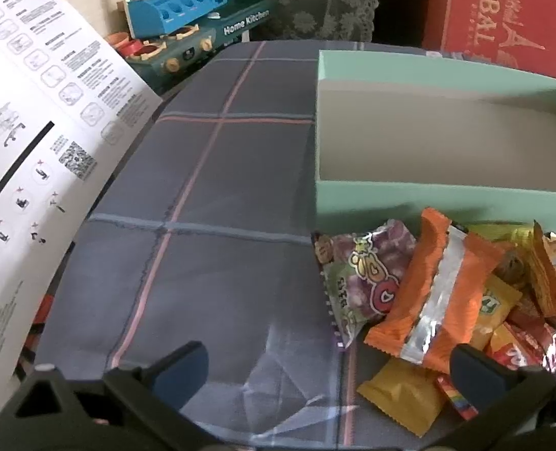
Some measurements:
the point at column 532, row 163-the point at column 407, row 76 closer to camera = point at column 532, row 163
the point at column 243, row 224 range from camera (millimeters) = 323
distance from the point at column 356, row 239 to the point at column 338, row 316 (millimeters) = 55
